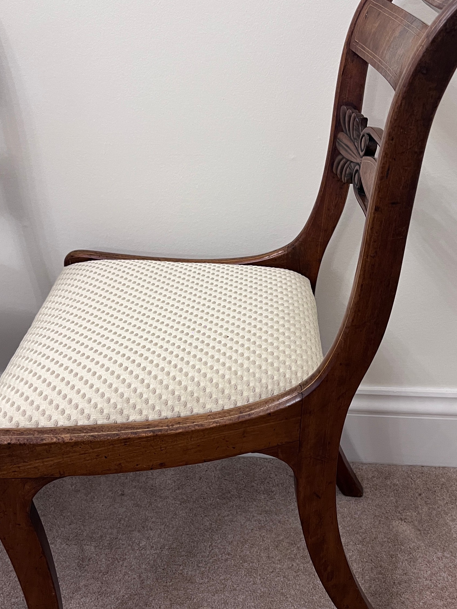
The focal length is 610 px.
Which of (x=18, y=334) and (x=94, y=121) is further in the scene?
(x=18, y=334)

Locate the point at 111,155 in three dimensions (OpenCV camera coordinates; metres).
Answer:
(-0.20, -0.25, 1.05)

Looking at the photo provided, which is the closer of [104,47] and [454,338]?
[104,47]

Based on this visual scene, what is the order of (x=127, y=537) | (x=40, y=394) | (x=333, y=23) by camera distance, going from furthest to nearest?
(x=127, y=537), (x=333, y=23), (x=40, y=394)

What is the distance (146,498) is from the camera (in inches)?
47.5

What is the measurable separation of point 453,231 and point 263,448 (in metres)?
0.56

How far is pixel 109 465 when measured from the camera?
2.31 ft

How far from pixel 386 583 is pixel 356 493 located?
0.20 metres

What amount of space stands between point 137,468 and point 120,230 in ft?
1.73

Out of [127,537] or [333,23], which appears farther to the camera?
[127,537]

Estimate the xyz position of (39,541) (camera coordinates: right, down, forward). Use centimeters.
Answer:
(-23, 29, 75)

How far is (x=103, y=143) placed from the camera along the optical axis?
3.40ft

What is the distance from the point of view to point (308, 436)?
2.37 feet

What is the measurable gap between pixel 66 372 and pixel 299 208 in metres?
0.52

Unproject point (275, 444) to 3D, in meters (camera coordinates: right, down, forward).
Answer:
(0.06, 0.17, 0.72)

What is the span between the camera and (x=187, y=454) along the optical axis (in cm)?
71

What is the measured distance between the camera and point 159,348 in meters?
0.75

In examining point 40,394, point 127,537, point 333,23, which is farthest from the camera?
point 127,537

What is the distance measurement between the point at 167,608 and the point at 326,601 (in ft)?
0.86

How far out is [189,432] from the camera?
690 millimetres

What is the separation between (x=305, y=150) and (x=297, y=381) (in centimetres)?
45

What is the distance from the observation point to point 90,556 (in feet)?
3.57

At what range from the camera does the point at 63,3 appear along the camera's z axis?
3.10ft
